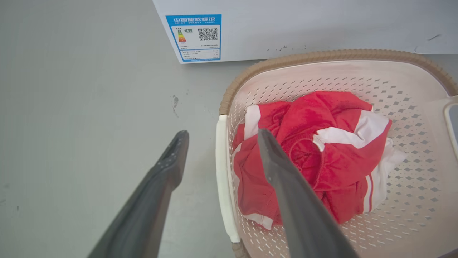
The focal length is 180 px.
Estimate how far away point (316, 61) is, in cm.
21.6
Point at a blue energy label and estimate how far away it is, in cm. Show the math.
Location: (193, 36)
Endpoints: (173, 39), (220, 38)
Apparent size = √((220 − 173)² + (39 − 38)²) = 47 px
Physical size ≈ 7.3 cm
Distance = focal length × physical size / apparent size = 180 × 7.3 / 47 = 28.0 cm
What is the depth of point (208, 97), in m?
0.357
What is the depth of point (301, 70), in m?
0.229
